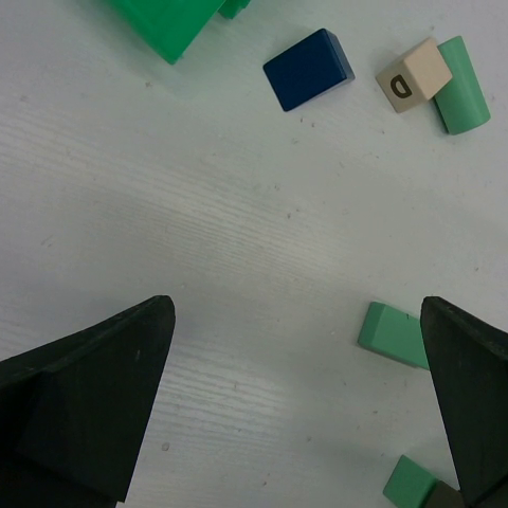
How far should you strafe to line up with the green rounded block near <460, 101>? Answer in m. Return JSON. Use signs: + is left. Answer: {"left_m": -0.106}
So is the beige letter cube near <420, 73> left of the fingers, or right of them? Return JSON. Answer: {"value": "right"}
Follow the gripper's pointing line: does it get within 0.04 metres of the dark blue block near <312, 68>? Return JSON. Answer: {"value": true}
